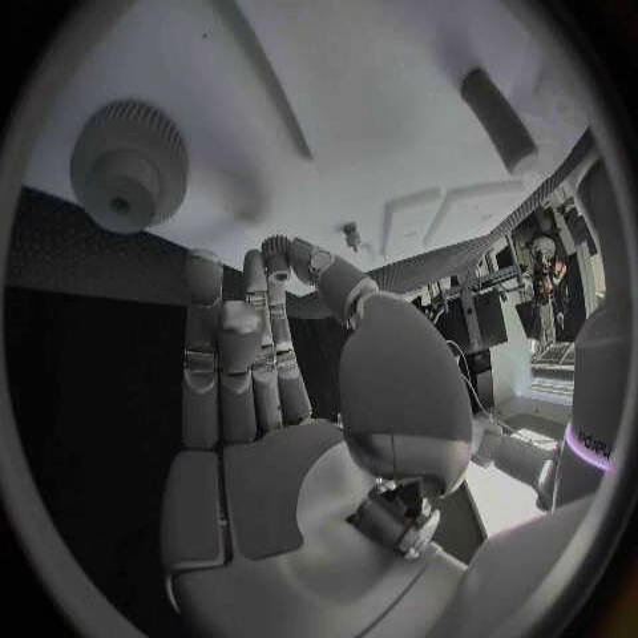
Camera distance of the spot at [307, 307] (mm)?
Approx. 480 millimetres
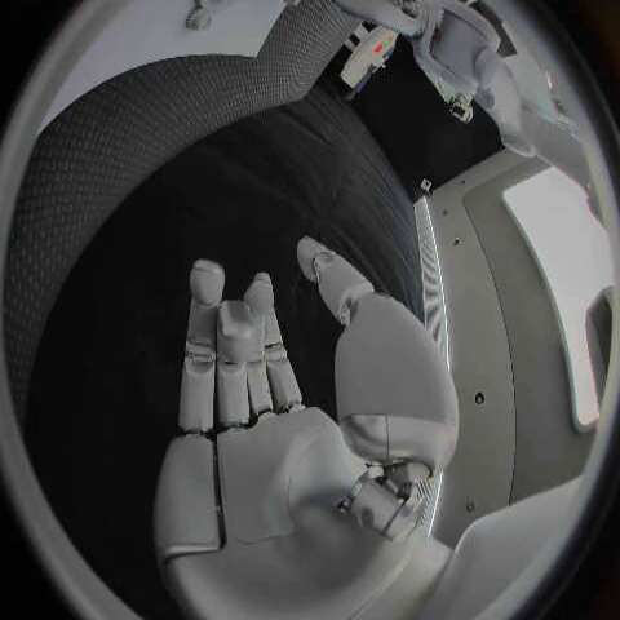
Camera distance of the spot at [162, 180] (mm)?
Approx. 190 millimetres
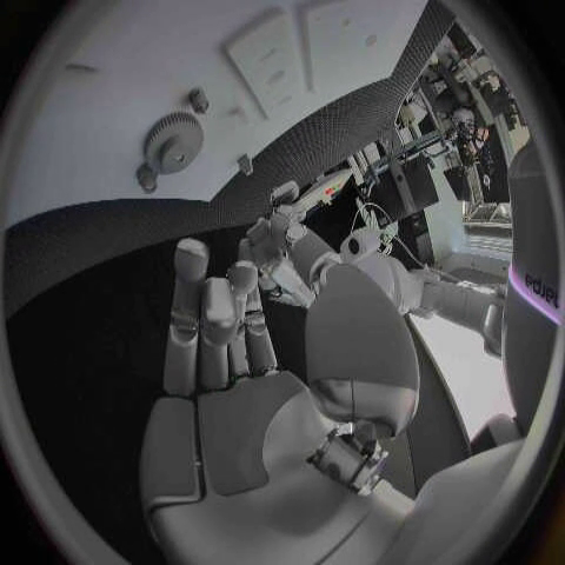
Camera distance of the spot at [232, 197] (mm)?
Approx. 338 millimetres
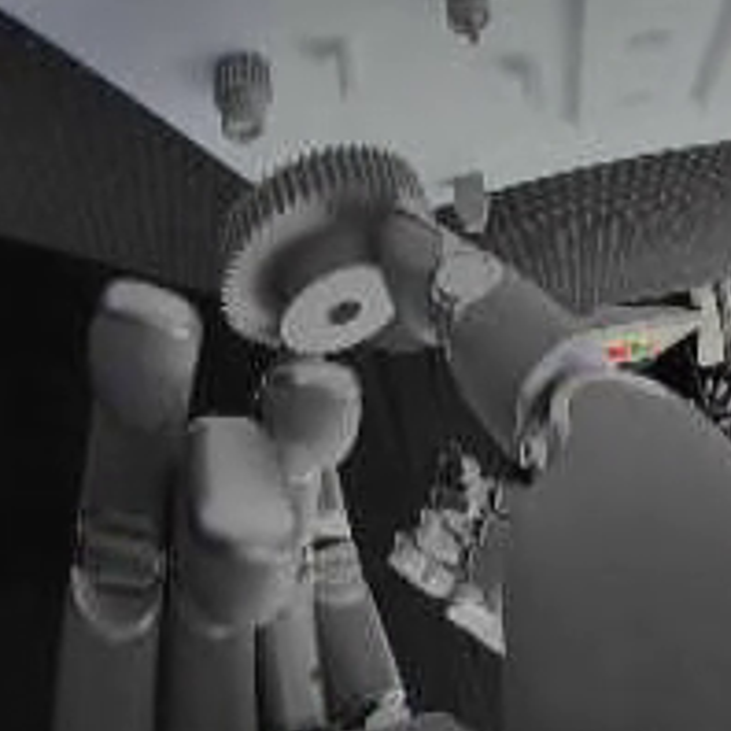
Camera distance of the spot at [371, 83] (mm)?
Approx. 191 millimetres
